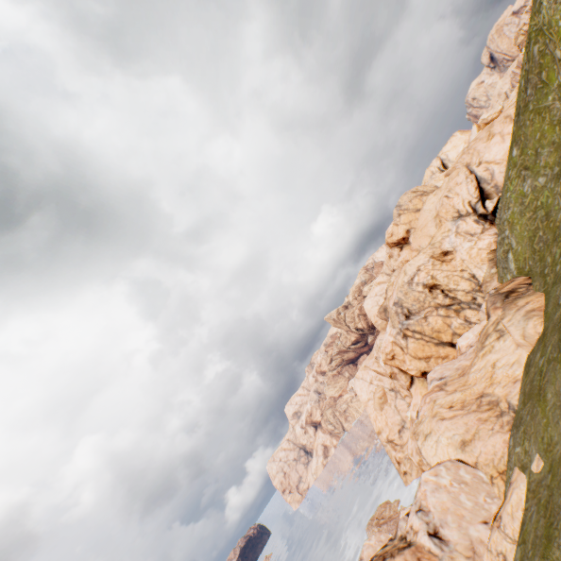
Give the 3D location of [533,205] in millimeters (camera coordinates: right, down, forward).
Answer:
(26267, -7741, 29967)

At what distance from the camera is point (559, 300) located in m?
19.4

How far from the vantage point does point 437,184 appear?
228 feet

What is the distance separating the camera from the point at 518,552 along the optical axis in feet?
46.7

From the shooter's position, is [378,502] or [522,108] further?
[378,502]

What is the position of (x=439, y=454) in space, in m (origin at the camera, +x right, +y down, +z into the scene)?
(13.53, 14.46, 24.81)

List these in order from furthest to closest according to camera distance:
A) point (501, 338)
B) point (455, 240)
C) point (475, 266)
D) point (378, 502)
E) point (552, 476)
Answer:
point (378, 502) > point (455, 240) > point (475, 266) > point (501, 338) > point (552, 476)

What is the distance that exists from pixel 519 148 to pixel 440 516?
37.1 metres

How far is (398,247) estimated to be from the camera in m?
71.3

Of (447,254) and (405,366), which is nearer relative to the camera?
(447,254)

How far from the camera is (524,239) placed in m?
30.7

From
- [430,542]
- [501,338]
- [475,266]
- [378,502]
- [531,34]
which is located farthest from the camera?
[378,502]

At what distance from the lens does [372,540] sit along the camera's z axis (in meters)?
41.9

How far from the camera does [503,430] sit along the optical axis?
21462 mm

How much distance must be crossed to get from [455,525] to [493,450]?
619cm

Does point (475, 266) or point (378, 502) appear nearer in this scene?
point (475, 266)

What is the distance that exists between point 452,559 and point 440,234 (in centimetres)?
4531

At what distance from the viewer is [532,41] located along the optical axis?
1196 inches

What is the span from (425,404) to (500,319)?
10973mm

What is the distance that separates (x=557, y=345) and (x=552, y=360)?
0.93 m

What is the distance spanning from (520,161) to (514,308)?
18418mm

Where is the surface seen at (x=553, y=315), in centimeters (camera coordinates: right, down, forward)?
(1852, 234, 1957)

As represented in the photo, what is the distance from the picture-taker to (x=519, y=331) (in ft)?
77.0
